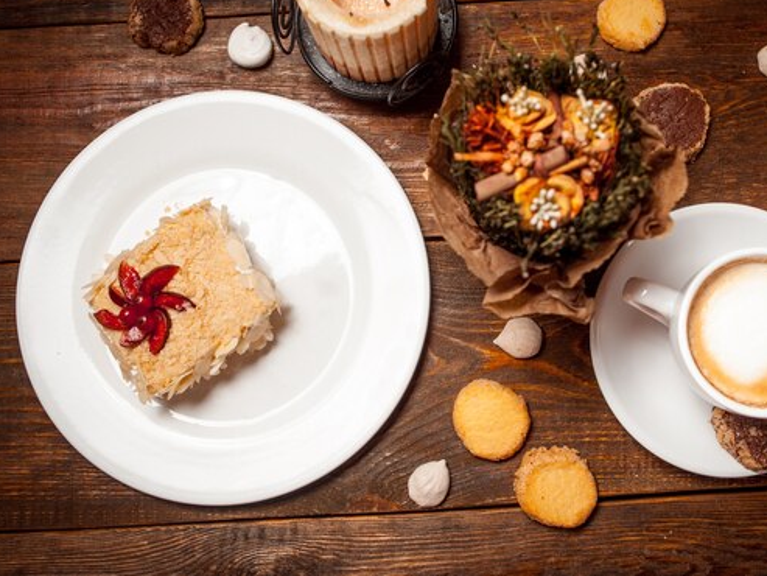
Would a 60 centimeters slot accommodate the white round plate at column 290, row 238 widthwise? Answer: Yes.
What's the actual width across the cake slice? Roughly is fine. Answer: 9 centimeters.
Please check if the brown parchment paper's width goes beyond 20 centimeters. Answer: No.
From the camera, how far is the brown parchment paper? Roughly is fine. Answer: 68 centimeters.
